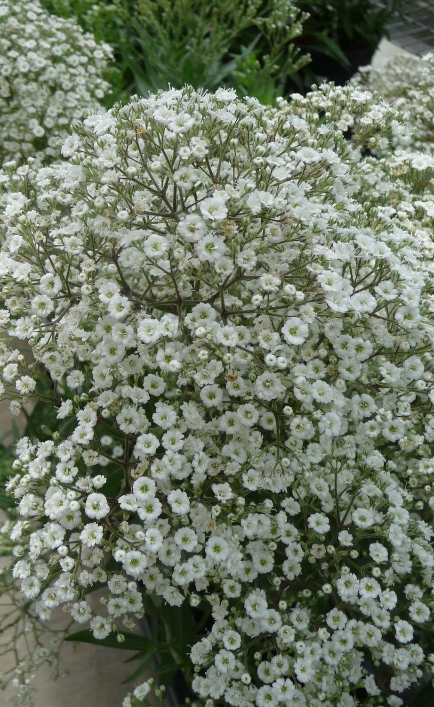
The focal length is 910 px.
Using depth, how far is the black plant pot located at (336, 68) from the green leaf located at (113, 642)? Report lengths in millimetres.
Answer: Best guess: 989 millimetres.
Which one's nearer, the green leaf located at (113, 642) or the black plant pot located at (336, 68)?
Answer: The green leaf, by the look of it.
